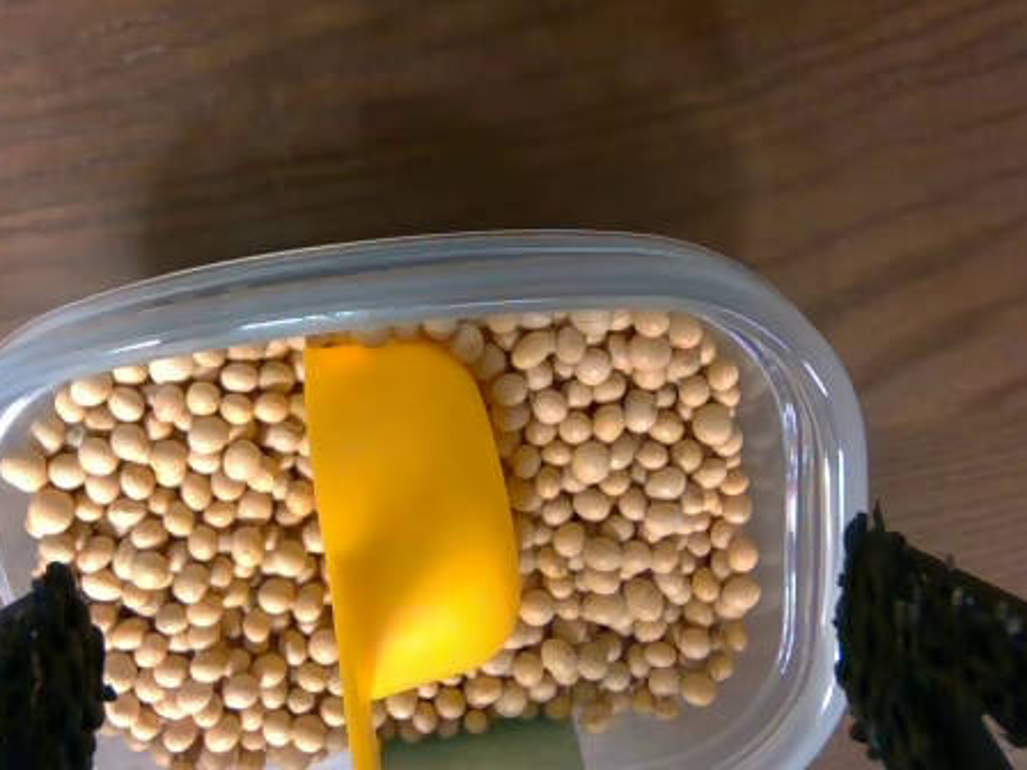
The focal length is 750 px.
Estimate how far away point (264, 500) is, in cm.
13.9
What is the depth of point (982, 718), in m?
0.062
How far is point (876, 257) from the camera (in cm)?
18.7
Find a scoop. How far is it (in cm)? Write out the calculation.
Pixel: (406, 461)
Edges: (326, 560), (513, 535)
Span in pixels = √((513 - 326)² + (560 - 535)²) = 189 px
Physical span ≈ 3.4 cm
Distance from the camera = focal length × physical span / span in pixels = 750 × 3.4 / 189 = 13.5 cm
